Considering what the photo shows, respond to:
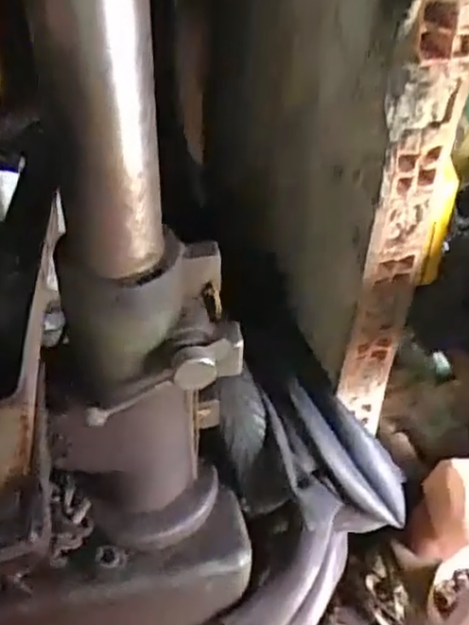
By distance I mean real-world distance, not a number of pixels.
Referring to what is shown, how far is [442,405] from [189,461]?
67.4 cm

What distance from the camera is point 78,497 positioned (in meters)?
1.045

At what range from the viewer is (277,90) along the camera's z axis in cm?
117.2

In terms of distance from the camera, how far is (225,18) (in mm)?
954

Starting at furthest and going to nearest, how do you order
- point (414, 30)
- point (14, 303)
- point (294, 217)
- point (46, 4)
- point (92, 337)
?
1. point (294, 217)
2. point (14, 303)
3. point (92, 337)
4. point (414, 30)
5. point (46, 4)

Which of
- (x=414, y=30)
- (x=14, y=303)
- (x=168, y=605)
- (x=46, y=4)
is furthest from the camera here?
(x=168, y=605)

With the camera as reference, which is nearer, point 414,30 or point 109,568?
point 414,30

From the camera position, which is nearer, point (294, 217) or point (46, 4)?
point (46, 4)

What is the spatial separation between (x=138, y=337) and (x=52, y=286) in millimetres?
119

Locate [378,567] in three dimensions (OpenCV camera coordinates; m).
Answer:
(0.304, 0.539, 1.458)

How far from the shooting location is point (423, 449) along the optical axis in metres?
1.378

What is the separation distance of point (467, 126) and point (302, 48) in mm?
278

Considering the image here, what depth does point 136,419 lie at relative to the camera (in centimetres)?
102.6

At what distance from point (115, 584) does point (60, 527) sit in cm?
12.2

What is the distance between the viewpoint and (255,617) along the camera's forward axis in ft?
3.788

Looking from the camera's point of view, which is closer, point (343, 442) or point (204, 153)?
point (343, 442)

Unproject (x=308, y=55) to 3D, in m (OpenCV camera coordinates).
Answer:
(0.108, -0.376, 1.089)

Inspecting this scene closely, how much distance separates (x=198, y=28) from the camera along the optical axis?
0.986m

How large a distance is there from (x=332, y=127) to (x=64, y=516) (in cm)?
72.4

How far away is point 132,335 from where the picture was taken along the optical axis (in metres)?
0.861

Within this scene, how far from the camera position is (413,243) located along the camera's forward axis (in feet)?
3.129

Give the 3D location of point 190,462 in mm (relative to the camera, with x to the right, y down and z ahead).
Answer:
(-69, 236, 1087)

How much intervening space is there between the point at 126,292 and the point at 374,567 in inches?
36.92
